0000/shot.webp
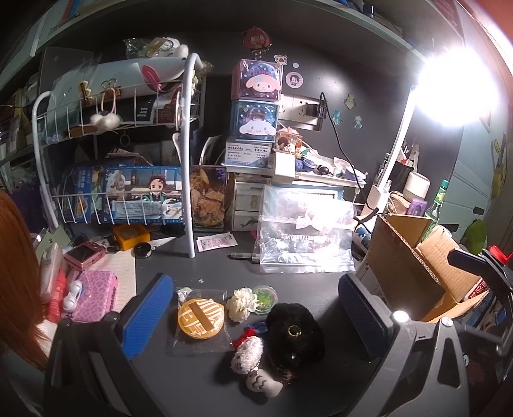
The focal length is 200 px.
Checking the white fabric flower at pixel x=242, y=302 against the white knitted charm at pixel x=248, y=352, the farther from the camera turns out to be the white fabric flower.
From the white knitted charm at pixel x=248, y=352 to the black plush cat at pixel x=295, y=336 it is 6.3 centimetres.
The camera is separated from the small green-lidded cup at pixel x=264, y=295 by 29.3 centimetres.
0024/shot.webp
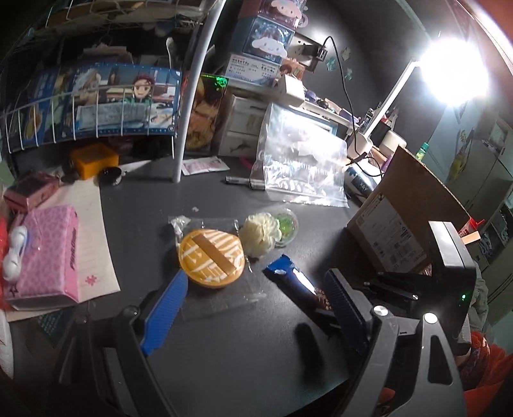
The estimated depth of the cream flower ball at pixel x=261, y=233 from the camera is 22.2 centimetres.
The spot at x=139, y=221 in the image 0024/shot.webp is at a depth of 21.0 centimetres.
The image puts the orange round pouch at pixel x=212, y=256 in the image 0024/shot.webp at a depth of 19.1 centimetres.
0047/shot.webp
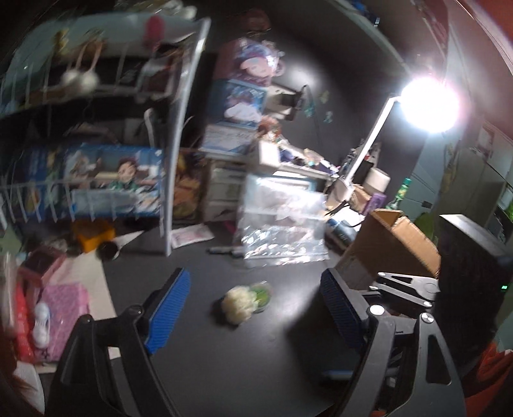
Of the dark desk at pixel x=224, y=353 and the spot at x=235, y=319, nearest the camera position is the dark desk at pixel x=224, y=353.
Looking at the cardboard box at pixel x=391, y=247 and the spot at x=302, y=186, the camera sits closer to the cardboard box at pixel x=391, y=247.
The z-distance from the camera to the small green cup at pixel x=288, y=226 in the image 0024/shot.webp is 25.4 centimetres.
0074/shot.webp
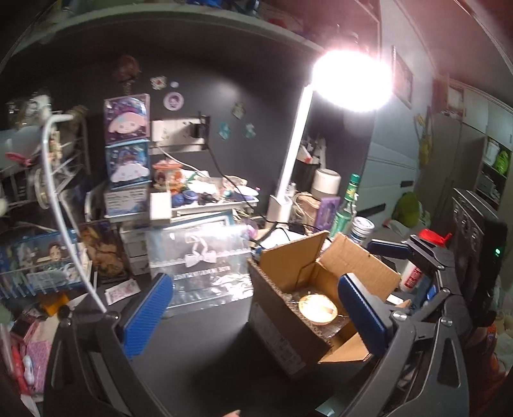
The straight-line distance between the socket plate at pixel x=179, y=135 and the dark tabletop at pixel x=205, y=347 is 51.1 centimetres.
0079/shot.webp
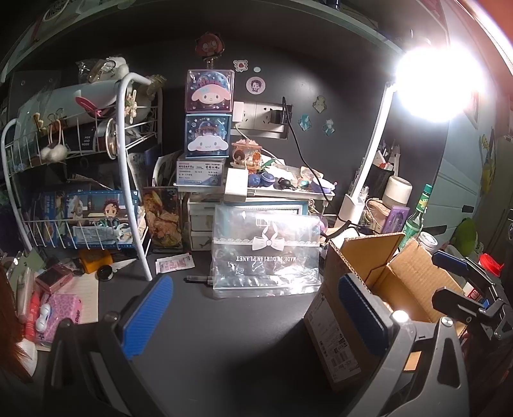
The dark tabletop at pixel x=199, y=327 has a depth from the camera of 27.8 centimetres.
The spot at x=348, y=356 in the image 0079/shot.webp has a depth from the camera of 17.6 centimetres.
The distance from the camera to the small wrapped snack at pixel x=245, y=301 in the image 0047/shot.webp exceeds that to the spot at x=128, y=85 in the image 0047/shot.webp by 10.1 centimetres.
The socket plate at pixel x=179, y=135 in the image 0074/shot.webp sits 48.3 centimetres from the camera.
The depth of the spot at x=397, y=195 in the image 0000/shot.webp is 55.9 centimetres.
